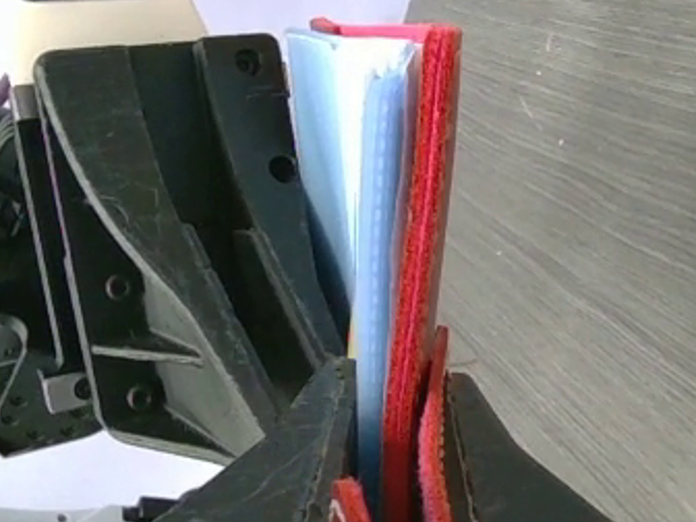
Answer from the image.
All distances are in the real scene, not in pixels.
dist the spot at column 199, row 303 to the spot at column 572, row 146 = 29.4 centimeters
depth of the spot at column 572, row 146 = 44.7 centimeters
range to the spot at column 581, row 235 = 42.3 centimeters
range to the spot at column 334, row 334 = 19.9 centimeters
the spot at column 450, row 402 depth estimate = 11.6 centimeters
